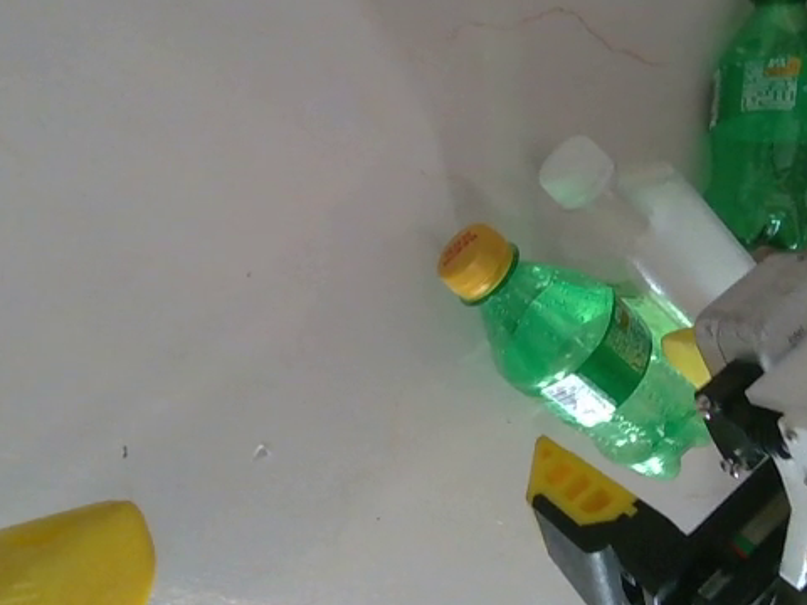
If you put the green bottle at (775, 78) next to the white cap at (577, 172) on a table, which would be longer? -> the green bottle
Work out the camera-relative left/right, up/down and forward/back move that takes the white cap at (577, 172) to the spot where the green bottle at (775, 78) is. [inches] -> 4.4 inches right, 2.3 inches up and 2.0 inches forward
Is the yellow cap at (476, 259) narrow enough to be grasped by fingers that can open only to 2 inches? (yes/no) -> yes
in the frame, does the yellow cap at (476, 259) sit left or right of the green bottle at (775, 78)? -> left
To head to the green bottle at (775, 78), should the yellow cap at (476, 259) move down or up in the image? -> up
